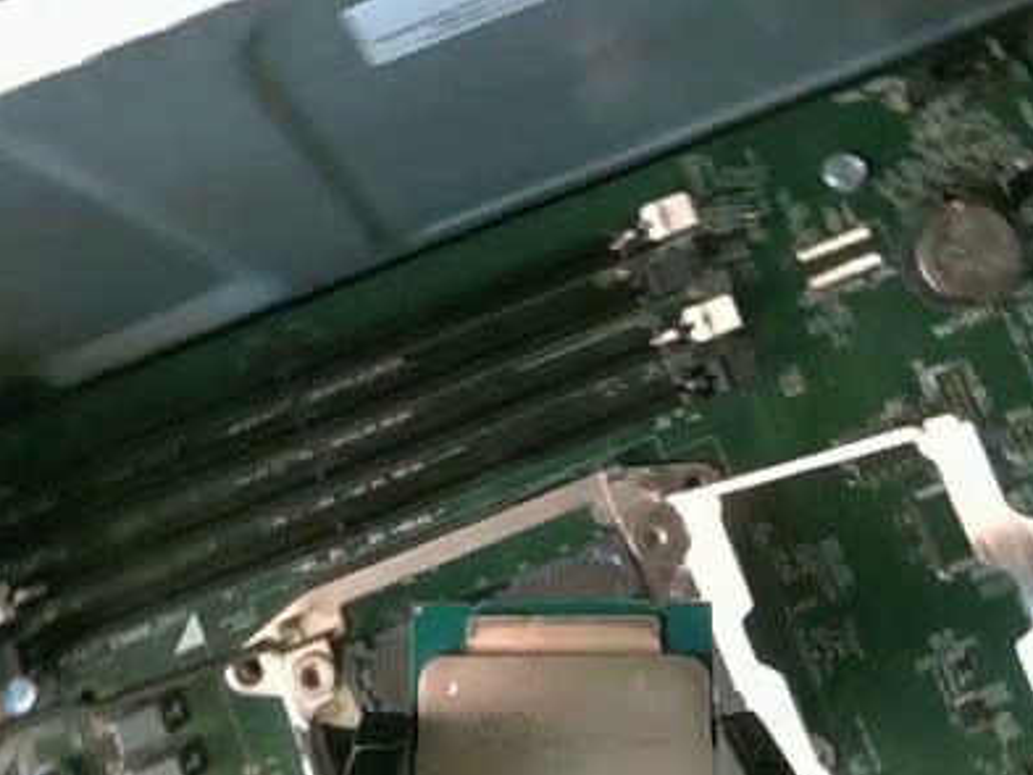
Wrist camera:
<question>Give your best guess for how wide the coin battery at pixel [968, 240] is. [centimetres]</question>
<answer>Approx. 2.3 centimetres</answer>
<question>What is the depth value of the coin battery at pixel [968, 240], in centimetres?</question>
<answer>Approx. 20.3 centimetres</answer>
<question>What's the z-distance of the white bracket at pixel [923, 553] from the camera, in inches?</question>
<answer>Approx. 8.0 inches</answer>
